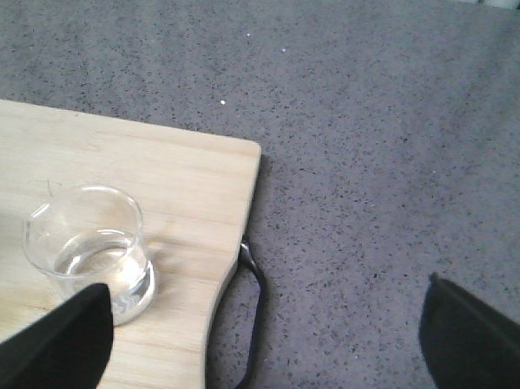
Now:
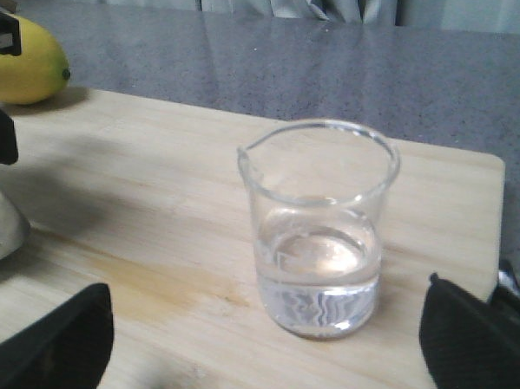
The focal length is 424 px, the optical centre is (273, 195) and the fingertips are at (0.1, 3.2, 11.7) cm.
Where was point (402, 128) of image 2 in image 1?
[196, 104]
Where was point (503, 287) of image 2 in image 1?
[243, 255]
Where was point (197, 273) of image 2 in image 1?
[16, 290]
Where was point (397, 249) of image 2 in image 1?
[173, 242]
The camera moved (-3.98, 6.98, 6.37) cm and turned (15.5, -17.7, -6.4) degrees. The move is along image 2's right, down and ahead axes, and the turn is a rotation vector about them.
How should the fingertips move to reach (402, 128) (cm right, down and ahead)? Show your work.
In image 1: (196, 104)
Lens distortion: small
With the camera's turn undone = (196, 104) rotated by (-15.5, 17.7, 6.4) degrees = (333, 220)
Disparity in y = 220 - 128 = 92 px
Pixels from centre = 220 - 195 = 25 px
Depth = (focal length · move down - pixels from centre · move ahead) / disparity = (424 · 6.98 - 25 · 6.37) / 92 = (2959.52 - 159.25) / 92 = 2800.27 / 92 = 30.4 cm
Right of the camera = (x - centre x) · depth / focal length = (402 - 273) · 30.4 / 424 = 9.2 cm
Down from the camera = (y - centre y) · depth / focal length = (128 - 195) · 30.4 / 424 = -4.8 cm
From the fingertips = (right, down, depth) - fingertips = (9.2, -4.8, 30.4) - (0.1, 3.2, 11.7) = (9.1, -8.0, 18.7) cm
Between the fingers? no
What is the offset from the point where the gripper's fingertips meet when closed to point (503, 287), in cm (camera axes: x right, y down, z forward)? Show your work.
In image 1: (243, 255)
Lens distortion: small
With the camera's turn undone = (243, 255) rotated by (-15.5, 17.7, 6.4) degrees = (365, 387)
Disparity in x = 365 - 503 = -138 px
Pixels from centre = 365 - 273 = 92 px
Depth = (focal length · move right - pixels from centre · move ahead) / disparity = (424 · (-3.98) - 92 · 6.37) / (-138) = (-1687.52 - 586.04) / (-138) = -2273.56 / (-138) = 16.5 cm
Right of the camera ≈ 8.8 cm
Down from the camera ≈ 3.5 cm
From the fingertips = (right, down, depth) - fingertips = (8.8, 3.5, 16.5) - (0.1, 3.2, 11.7) = (8.7, 0.3, 4.8) cm
Between the fingers? no
